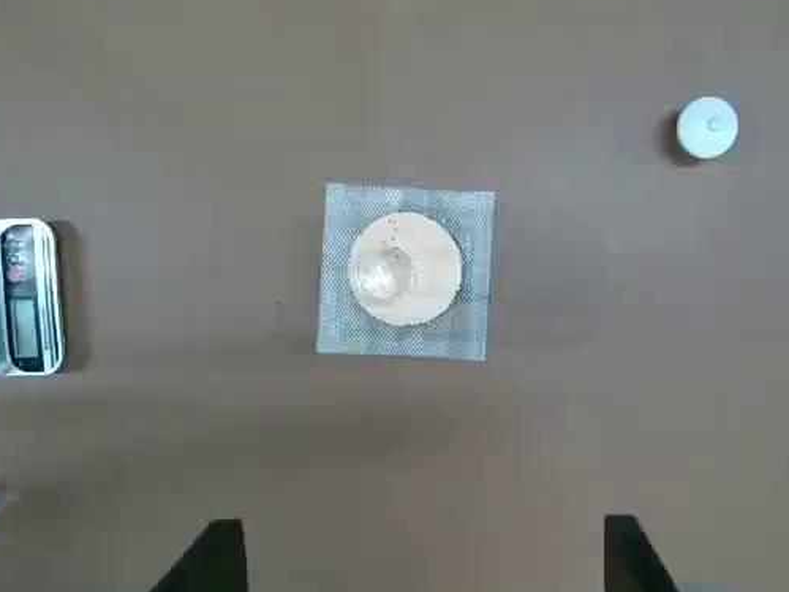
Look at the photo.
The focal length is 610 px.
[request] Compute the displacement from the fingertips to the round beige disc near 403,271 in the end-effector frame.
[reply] 3.6 centimeters left, 4.6 centimeters up, 29.6 centimeters forward
